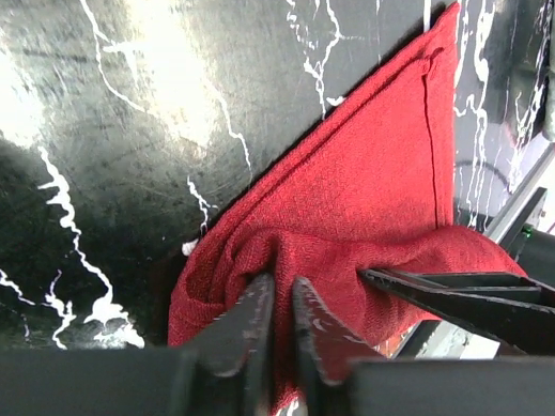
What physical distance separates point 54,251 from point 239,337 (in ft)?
0.174

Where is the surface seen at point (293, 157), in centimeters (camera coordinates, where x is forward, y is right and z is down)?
(15.7, 0.6, -1.9)

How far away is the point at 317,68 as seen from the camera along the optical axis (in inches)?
6.07

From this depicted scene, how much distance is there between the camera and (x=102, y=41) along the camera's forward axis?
98 mm

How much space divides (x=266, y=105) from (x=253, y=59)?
1.6 centimetres

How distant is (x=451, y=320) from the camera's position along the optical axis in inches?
6.37

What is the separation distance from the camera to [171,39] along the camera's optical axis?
11.1cm

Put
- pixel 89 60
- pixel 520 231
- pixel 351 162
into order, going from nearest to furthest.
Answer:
pixel 89 60 < pixel 351 162 < pixel 520 231

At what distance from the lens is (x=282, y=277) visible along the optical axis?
0.141 metres

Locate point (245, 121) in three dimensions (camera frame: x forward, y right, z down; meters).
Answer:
(0.136, -0.010, -0.028)

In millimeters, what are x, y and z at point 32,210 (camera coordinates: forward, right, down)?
(97, -57, 1)

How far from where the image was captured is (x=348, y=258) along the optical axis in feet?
0.596

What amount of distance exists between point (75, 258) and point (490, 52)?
276 mm

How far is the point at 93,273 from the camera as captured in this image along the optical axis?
113mm

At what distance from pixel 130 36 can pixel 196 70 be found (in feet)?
0.066

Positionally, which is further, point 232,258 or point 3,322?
point 232,258

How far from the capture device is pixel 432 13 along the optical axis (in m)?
0.203

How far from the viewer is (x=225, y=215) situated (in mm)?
140

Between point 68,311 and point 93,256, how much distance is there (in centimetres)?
1.6

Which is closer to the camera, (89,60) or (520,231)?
(89,60)

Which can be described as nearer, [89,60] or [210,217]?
[89,60]

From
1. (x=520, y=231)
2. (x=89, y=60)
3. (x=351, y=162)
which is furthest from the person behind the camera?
(x=520, y=231)

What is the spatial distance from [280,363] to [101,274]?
0.058 meters
